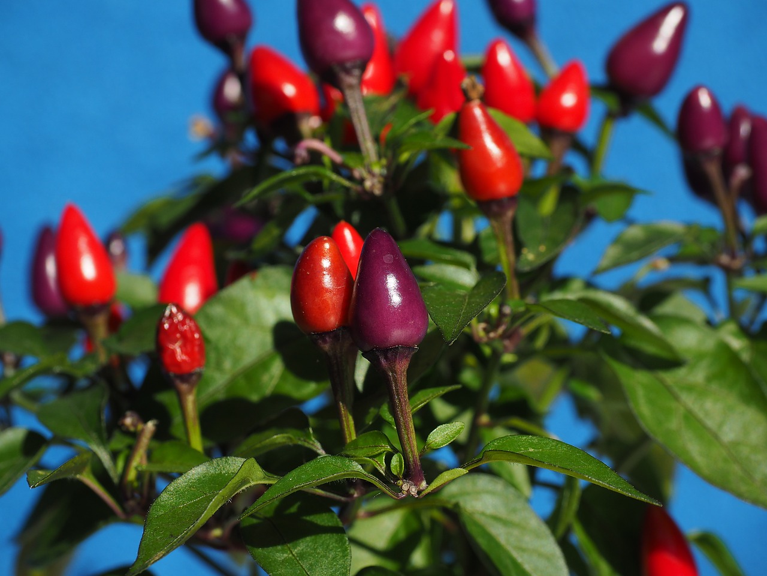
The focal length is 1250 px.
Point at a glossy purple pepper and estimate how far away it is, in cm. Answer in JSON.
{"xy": [386, 297], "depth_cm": 21.9}
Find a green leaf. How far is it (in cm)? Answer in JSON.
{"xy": [555, 461], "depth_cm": 21.7}
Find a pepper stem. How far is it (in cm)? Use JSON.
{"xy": [401, 409], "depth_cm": 23.1}
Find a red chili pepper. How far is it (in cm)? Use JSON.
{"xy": [485, 153], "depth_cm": 26.5}
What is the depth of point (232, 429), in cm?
27.4
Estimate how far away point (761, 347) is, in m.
0.337
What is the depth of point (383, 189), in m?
0.291
